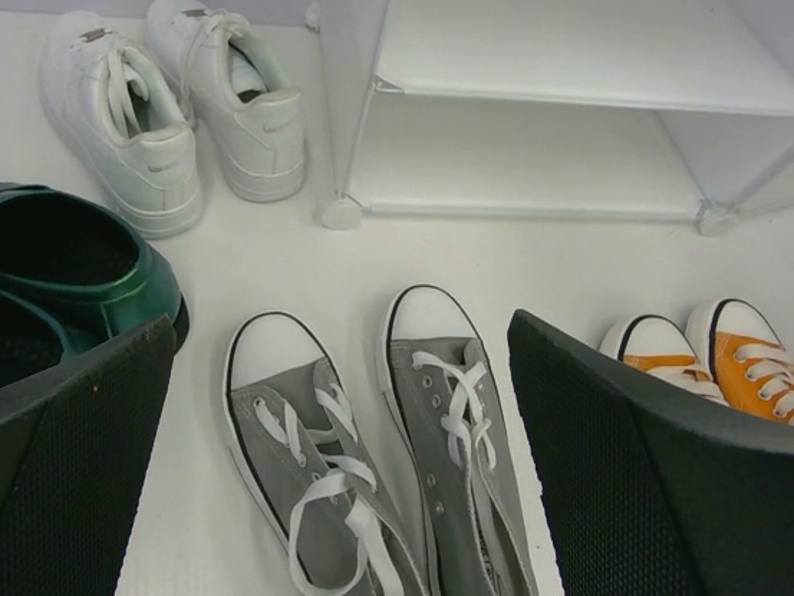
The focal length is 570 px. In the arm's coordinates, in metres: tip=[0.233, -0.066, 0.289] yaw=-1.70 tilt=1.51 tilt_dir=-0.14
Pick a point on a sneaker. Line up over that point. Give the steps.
Sneaker: at (307, 470)
Where the gripper would land: (279, 520)
Offset right in the picture ≈ 0.015 m
Offset up in the picture ≈ 0.025 m
Picture right, in the arm's axes = (cos(yaw), sin(yaw)) = (cos(-1.70), sin(-1.70)) = (-0.129, -0.992)
Picture up, in the arm's axes = (-sin(yaw), cos(yaw)) = (0.992, -0.129)
Move = offset right × picture right + offset up × picture up = 0.015 × (-0.129, -0.992) + 0.025 × (0.992, -0.129) = (0.023, -0.018) m
Target = tip + move = (0.233, -0.066) + (0.023, -0.018) = (0.256, -0.084) m
Length of the move = √(0.023² + (-0.018)²) = 0.029 m
Lined up before moving (within 0.02 m)? 0.029 ≥ 0.02, so no
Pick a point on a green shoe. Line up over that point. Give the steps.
Green shoe: at (62, 252)
Where the gripper would land: (279, 520)
Offset right in the picture ≈ -0.178 m
Offset up in the picture ≈ 0.183 m
Picture right, in the arm's axes = (cos(yaw), sin(yaw)) = (cos(-1.70), sin(-1.70)) = (-0.129, -0.992)
Picture up, in the arm's axes = (-sin(yaw), cos(yaw)) = (0.992, -0.129)
Move = offset right × picture right + offset up × picture up = -0.178 × (-0.129, -0.992) + 0.183 × (0.992, -0.129) = (0.204, 0.153) m
Target = tip + move = (0.233, -0.066) + (0.204, 0.153) = (0.437, 0.087) m
Length of the move = √(0.204² + 0.153²) = 0.255 m
Lined up before moving (within 0.02 m)? 0.255 ≥ 0.02, so no
